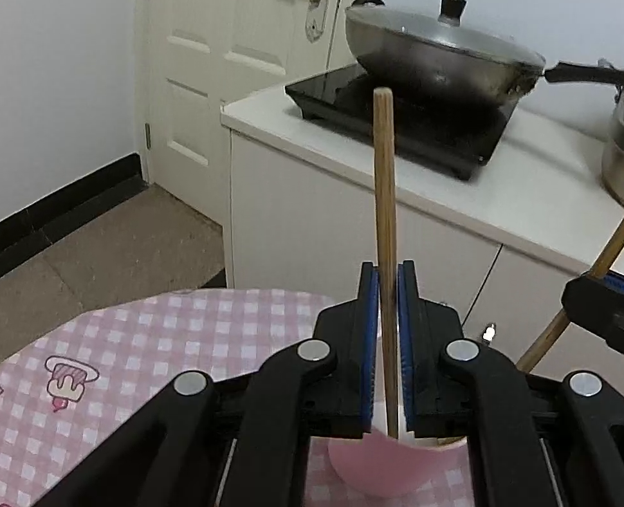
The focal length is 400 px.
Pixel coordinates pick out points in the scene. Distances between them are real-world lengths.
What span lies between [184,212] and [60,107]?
2.163ft

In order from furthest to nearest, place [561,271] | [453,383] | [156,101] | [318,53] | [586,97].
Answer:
[156,101], [318,53], [586,97], [561,271], [453,383]

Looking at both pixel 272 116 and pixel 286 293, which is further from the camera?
pixel 272 116

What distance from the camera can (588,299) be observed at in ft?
0.347

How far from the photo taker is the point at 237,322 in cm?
34.5

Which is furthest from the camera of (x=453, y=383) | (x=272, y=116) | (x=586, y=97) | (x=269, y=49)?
(x=269, y=49)

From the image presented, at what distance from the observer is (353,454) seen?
0.687 feet

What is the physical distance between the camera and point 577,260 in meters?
0.344

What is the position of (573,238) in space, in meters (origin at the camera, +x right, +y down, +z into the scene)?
(0.283, -0.006, 0.369)

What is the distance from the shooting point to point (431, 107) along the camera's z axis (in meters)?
0.498

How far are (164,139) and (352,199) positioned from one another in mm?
1249

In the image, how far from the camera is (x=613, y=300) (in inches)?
3.84

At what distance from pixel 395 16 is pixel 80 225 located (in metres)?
1.418

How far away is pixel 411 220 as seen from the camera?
430 millimetres

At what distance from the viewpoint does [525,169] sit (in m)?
0.488

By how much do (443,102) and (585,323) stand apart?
44.5 centimetres

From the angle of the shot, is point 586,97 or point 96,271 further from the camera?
point 96,271

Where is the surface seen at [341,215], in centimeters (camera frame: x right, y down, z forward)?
(3.6, -4.6, 48.2)

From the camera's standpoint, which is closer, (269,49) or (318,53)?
(318,53)

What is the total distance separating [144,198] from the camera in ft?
5.222

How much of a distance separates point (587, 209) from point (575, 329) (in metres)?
0.161

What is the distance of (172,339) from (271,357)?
268 millimetres

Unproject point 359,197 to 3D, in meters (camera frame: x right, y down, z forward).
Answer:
(0.055, -0.064, 0.453)
